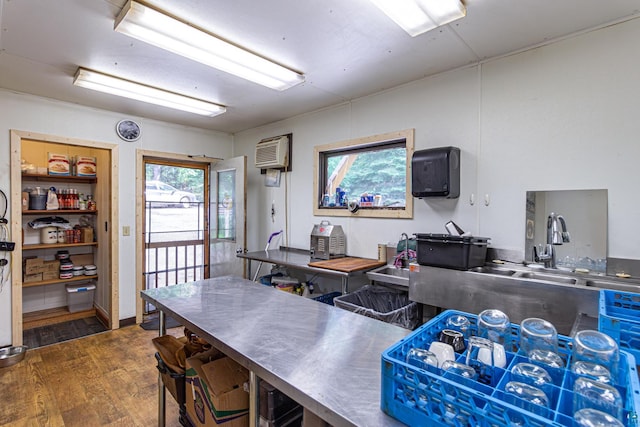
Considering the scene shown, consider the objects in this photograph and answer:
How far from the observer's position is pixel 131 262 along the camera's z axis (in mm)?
3953

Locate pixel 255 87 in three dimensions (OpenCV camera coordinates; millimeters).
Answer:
(-603, -1178, 3006)

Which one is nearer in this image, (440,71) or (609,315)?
(609,315)

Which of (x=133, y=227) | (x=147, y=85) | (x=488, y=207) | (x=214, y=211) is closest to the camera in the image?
(x=488, y=207)

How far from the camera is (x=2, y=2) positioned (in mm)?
1781

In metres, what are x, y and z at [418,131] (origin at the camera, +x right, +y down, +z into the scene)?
(0.87, -0.73, 2.85)

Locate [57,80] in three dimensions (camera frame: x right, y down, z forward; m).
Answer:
(-2.35, -1.19, 2.88)

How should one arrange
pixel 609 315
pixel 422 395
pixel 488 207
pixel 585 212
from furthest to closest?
pixel 488 207, pixel 585 212, pixel 609 315, pixel 422 395

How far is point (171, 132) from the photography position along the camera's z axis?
427cm

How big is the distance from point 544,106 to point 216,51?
2.28m

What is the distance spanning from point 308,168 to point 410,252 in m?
1.68

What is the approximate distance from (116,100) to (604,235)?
171 inches

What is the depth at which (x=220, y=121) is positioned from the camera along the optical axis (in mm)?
4227

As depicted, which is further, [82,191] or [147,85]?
[82,191]

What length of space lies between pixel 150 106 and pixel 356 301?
119 inches

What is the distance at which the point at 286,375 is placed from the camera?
40.6 inches

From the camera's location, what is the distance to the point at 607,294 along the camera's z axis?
1.28m

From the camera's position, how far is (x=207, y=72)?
104 inches

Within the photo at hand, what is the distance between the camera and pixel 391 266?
2.91 m

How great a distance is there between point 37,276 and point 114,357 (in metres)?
1.76

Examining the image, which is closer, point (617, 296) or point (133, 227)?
point (617, 296)

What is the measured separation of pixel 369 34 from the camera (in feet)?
6.84

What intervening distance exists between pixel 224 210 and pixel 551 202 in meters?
3.73
